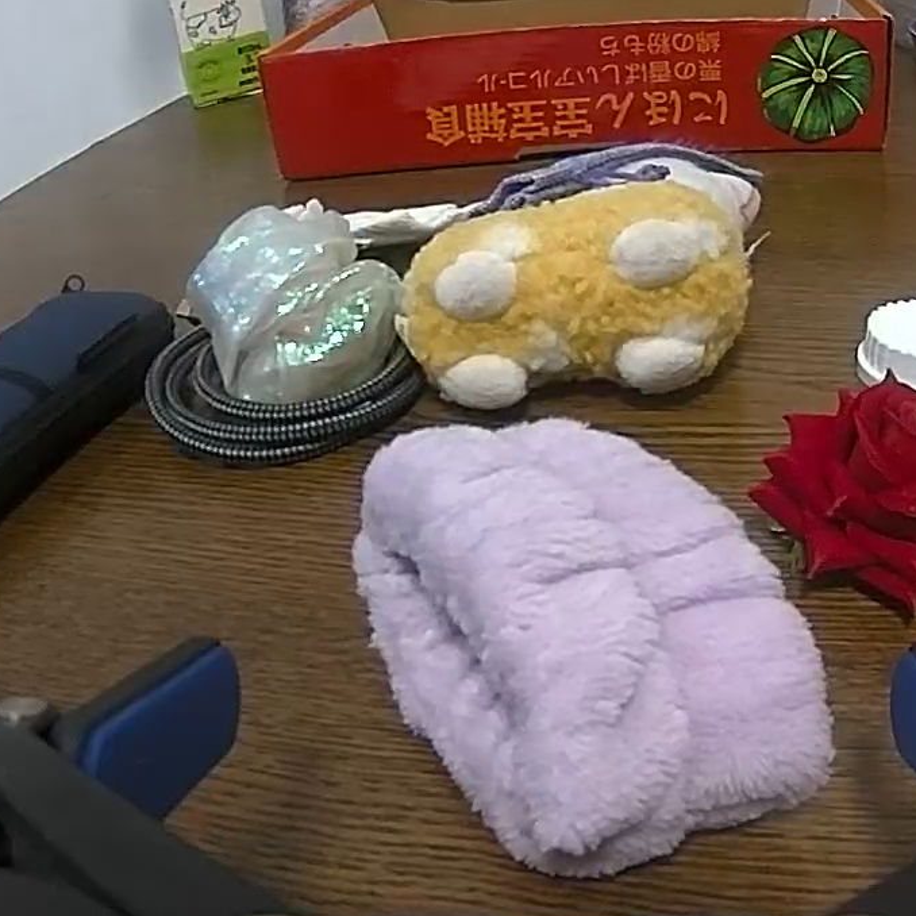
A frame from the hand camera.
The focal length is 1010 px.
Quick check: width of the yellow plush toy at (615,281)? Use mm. around 54 mm
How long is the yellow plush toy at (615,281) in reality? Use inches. around 4 in
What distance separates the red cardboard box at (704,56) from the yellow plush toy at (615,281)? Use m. around 0.24 m
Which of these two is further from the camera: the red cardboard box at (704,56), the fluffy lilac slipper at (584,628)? the red cardboard box
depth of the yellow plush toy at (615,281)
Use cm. around 28 cm
